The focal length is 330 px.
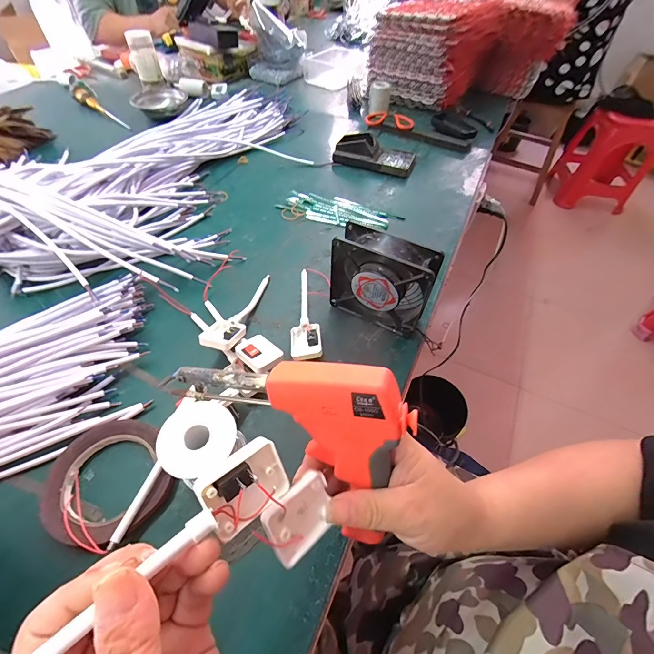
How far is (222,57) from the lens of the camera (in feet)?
2.98

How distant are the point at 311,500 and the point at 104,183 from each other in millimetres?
584

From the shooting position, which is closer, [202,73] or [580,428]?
[202,73]

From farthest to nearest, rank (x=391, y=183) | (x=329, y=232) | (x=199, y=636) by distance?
(x=391, y=183), (x=329, y=232), (x=199, y=636)

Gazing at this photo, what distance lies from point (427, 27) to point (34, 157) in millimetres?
918

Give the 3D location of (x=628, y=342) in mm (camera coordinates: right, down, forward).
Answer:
(1314, 70, 1460)

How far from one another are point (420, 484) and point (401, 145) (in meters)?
0.78

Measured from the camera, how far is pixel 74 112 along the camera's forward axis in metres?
0.87

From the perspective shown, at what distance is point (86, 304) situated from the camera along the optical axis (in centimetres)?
41.1

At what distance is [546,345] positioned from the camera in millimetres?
1603

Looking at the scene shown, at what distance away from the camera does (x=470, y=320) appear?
1628mm

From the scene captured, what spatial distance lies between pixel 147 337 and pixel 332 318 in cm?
24.4

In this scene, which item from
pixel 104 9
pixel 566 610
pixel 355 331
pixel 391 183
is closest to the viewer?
pixel 566 610

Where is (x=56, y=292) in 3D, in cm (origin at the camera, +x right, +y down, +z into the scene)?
(-38.5, -4.9, 47.7)

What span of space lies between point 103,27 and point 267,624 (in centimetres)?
182.1

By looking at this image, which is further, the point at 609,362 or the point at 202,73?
the point at 609,362

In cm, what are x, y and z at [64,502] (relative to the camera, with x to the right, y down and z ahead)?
(-24.3, 16.2, 31.0)

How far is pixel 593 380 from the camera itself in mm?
1632

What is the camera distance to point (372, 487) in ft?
0.76

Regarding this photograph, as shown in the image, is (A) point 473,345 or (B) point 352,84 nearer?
(B) point 352,84

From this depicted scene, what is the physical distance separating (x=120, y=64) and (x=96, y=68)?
0.255 ft

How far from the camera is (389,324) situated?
1.472 feet

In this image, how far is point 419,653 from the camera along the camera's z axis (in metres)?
0.30
